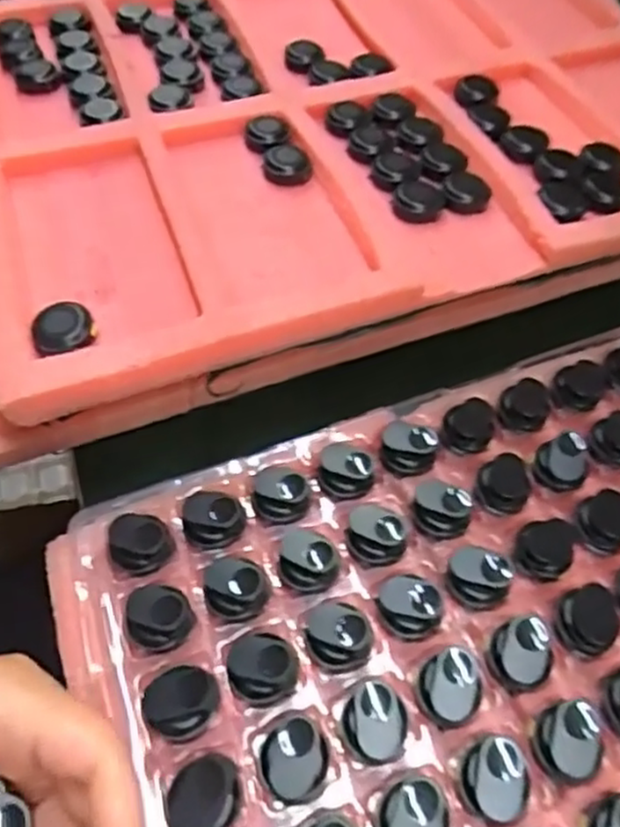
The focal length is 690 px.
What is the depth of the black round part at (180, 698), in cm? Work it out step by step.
Edge pixels: (141, 702), (219, 702)
Actual size ~ 3.2 cm
Size in the image = 219 - 141 = 78 px
Distance = focal length * actual size / size in the image = 690 * 3.2 / 78 = 28.3 cm
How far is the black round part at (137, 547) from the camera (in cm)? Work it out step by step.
Edge pixels: (107, 544), (174, 544)
Actual size ~ 3.2 cm
Size in the image = 174 - 107 = 67 px
Distance = focal length * actual size / size in the image = 690 * 3.2 / 67 = 33.0 cm
